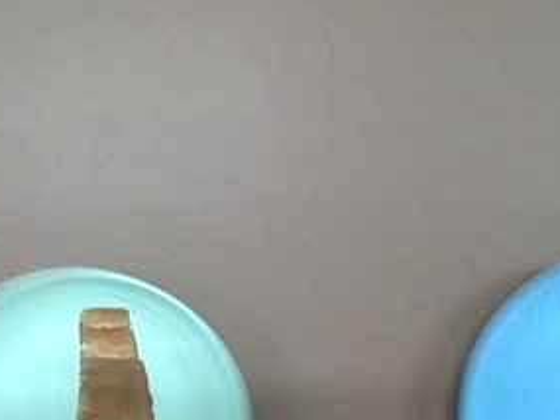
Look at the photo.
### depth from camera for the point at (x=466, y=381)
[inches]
19.2 in

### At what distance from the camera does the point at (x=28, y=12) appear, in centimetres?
46.0 cm

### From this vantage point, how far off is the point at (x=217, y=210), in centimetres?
47.6 cm

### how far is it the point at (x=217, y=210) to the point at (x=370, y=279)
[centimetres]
10.6 cm

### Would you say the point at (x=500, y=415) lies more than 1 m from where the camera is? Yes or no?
no

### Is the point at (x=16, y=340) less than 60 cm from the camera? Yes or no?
yes

